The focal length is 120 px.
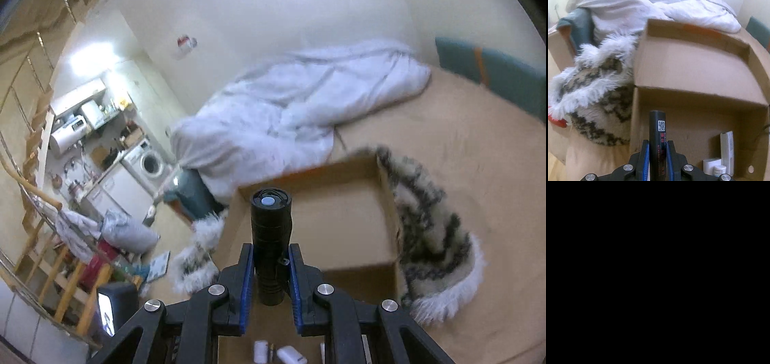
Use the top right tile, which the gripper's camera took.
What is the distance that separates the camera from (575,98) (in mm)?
220

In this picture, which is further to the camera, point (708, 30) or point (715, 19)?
point (715, 19)

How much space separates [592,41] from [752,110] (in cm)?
57.2

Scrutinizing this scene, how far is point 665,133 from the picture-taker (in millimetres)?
112

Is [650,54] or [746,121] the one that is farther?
[746,121]

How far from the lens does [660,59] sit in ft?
0.730

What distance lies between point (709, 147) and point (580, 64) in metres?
0.383

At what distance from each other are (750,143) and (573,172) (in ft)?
1.452

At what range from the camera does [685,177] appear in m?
0.064

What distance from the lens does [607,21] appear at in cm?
37.6

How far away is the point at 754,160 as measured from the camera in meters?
0.191

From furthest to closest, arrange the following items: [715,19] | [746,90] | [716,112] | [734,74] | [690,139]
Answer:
[715,19]
[716,112]
[690,139]
[734,74]
[746,90]

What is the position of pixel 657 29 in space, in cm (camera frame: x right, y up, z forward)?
(-0.3, 14.9, 27.5)

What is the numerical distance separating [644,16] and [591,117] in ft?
1.141

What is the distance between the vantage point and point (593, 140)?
0.243 m

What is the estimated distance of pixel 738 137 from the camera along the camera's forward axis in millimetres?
262

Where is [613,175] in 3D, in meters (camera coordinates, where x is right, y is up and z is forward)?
(-0.030, -0.052, 0.061)

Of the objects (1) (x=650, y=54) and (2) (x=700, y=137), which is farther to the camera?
(2) (x=700, y=137)

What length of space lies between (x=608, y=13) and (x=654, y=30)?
0.237 meters

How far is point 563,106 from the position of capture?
0.219 m

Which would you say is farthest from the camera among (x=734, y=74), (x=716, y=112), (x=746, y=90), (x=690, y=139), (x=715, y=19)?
(x=715, y=19)

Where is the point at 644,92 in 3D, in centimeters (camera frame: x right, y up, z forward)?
(-2.3, -0.3, 19.3)

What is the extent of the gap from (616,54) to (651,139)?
0.167 meters
